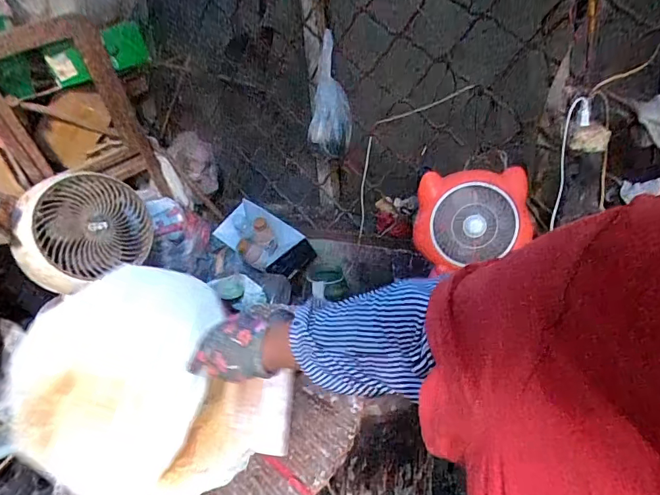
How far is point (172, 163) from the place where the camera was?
1533 mm

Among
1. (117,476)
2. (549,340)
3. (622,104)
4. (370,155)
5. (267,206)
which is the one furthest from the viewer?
(267,206)

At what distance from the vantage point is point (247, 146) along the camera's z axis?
159.3 cm

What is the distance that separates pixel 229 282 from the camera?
127.8 centimetres

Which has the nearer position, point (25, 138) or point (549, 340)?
point (549, 340)

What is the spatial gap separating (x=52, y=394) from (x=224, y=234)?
873 mm

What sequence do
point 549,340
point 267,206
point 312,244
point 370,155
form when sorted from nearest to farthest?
point 549,340, point 370,155, point 312,244, point 267,206

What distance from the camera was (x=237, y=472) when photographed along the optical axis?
1.943 feet

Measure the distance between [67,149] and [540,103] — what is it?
1387 millimetres

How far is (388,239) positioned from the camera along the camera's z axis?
4.300ft

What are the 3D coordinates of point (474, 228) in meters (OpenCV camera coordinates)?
(0.320, -0.043, 0.942)

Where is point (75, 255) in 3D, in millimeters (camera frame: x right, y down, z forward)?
(-507, 15, 851)

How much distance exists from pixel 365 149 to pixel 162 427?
35.69 inches

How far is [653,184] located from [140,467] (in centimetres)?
104.0

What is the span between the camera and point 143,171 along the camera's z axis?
4.964 ft

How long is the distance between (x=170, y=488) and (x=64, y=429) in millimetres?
162

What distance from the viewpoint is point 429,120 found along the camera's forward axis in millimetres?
1112

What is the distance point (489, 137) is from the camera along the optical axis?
1149 mm

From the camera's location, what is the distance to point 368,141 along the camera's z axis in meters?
1.210

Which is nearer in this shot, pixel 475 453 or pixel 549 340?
pixel 549 340

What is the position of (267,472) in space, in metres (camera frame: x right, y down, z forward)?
(-0.087, 0.312, 0.593)

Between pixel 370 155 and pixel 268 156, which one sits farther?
pixel 268 156

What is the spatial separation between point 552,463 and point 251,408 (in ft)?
1.513
